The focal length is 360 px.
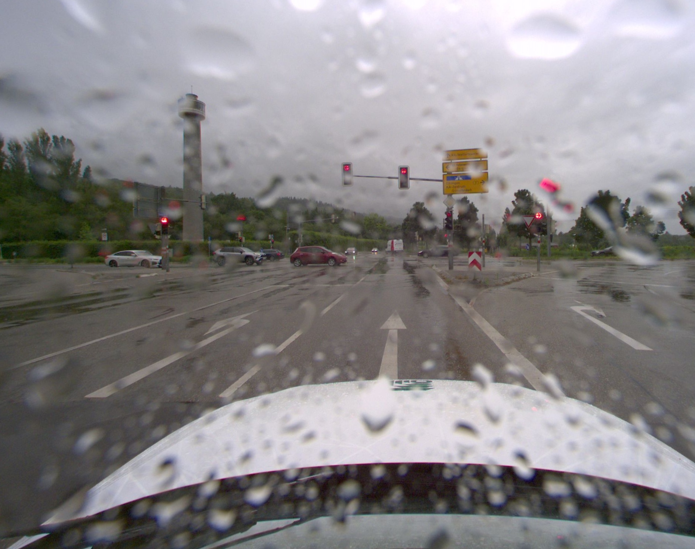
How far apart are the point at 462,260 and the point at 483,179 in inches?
331

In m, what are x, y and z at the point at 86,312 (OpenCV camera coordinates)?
(-6.32, 0.86, 10.08)

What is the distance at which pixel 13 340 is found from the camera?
723 cm

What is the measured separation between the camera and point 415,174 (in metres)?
20.6

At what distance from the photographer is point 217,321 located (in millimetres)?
7888

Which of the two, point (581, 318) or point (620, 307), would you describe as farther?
point (620, 307)

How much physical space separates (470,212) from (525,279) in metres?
43.6

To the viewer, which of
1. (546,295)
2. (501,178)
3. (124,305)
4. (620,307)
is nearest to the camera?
(620,307)

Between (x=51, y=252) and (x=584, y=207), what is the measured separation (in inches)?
3338

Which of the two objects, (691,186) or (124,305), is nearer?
(124,305)

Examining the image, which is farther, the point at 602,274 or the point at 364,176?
the point at 364,176

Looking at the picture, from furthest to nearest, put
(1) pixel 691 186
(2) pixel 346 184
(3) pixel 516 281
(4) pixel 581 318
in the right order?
(1) pixel 691 186, (2) pixel 346 184, (3) pixel 516 281, (4) pixel 581 318

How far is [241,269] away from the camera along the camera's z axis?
1059 inches

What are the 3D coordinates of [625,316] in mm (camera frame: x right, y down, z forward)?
(5893, 900, 7018)

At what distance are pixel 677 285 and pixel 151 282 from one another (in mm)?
22599

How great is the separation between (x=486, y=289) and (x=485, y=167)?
35.1ft

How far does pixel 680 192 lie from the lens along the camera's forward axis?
41.8 m

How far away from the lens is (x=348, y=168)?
2096 centimetres

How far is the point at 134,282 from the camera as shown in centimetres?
1866

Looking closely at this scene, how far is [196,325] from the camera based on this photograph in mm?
7592

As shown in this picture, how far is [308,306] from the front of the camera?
9224mm

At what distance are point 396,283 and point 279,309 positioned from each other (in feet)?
19.7

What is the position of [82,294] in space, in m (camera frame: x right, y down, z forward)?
(-9.42, 0.61, 14.79)
